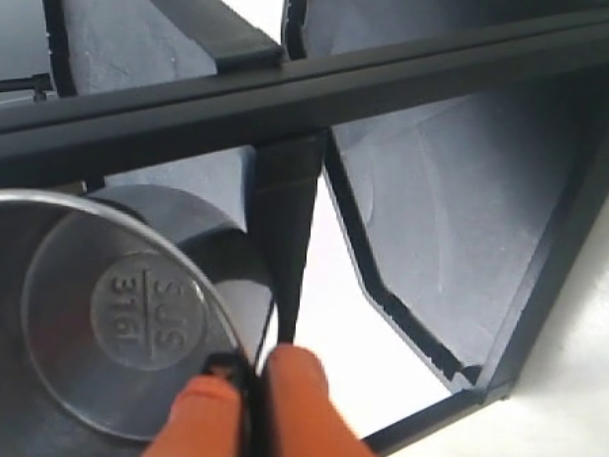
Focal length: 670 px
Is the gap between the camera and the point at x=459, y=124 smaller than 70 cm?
yes
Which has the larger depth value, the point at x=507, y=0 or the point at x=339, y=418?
the point at x=507, y=0
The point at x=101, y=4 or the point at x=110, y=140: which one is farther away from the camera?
the point at x=101, y=4
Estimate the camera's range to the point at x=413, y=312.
43.7 cm
